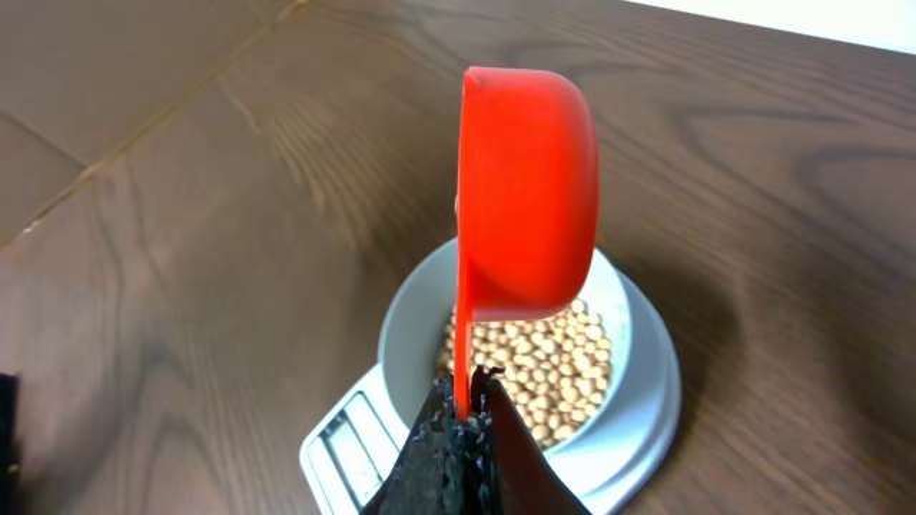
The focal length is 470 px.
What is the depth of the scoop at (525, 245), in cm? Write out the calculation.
True size ≈ 2.7 cm
Opposite edges: (458, 243), (593, 248)
Size in pixels = √((593 - 458)² + (248 - 243)²) = 135 px
Depth = focal length · true size / size in pixels = 470 · 2.7 / 135 = 9.4 cm
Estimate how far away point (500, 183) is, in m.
0.088
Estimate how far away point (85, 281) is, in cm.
58.0
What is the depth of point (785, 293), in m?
0.251
